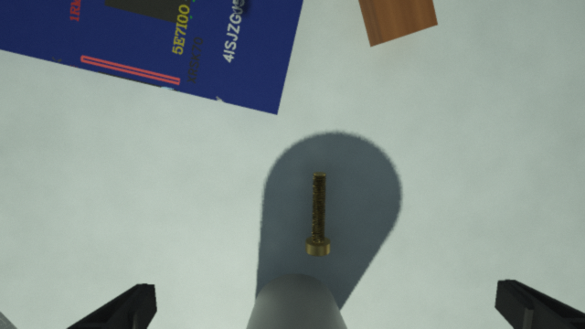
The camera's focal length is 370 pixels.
**Looking at the image, how far left or right of the fingertips is the spot at (393, 316), in millimetres?**
right: 58 millimeters

**Find how much the spot at (539, 131) is above or below the end effector axis, per the wrist camera. (Unit: millimetres)**
up: 34 millimeters

**How much more forward travel do the fingers need to be level with the bolt near (317, 237), in millimetres?**
about 108 millimeters

**What direction, left or right, puts the gripper in line with the spot at (539, 131)?**
right

**Which way to the spot at (363, 58) from the tool tip, left or right?**
right

**How far past the fingertips, in the pointing direction, is the spot at (393, 316), in millimetres?**
about 121 millimeters

**Guess how far the spot at (363, 58) is from the lens. (Unit: millimetres)**
about 209 millimeters

